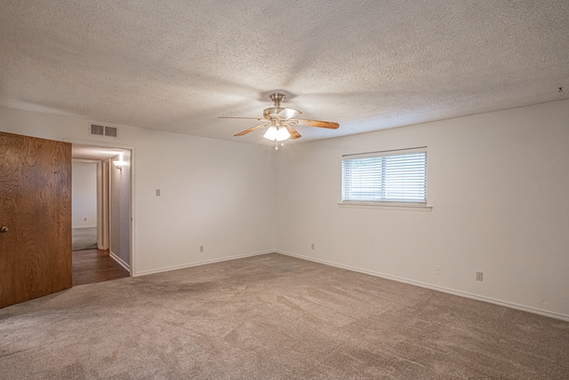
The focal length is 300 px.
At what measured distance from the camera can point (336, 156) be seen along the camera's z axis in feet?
17.6

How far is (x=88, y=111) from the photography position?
3809 mm

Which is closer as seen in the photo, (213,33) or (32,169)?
(213,33)

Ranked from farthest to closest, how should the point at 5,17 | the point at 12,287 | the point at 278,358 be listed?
the point at 12,287
the point at 278,358
the point at 5,17

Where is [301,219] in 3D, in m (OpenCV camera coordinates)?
(0.33, 0.58, 6.01)

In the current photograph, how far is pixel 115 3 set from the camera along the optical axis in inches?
65.3

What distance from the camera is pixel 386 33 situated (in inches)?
77.4

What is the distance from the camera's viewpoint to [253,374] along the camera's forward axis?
85.5 inches

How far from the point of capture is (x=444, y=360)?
2381 mm

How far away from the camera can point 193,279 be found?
4.48 metres

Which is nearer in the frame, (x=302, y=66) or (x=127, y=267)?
(x=302, y=66)

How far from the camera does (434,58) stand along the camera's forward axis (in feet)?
7.57

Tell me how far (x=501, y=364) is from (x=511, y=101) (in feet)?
8.52

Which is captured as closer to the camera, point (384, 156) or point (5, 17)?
point (5, 17)

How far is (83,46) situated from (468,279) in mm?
4632

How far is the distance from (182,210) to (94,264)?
199cm

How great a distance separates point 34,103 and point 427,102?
447cm

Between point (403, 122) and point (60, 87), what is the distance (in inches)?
160

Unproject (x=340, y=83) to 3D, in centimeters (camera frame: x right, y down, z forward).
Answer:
(52, -99, 283)

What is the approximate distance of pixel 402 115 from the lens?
12.9ft

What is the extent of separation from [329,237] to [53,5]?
475 cm

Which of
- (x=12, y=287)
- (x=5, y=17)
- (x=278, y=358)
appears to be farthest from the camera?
(x=12, y=287)

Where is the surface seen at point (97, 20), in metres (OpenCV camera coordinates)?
(-1.12, -1.02, 1.82)
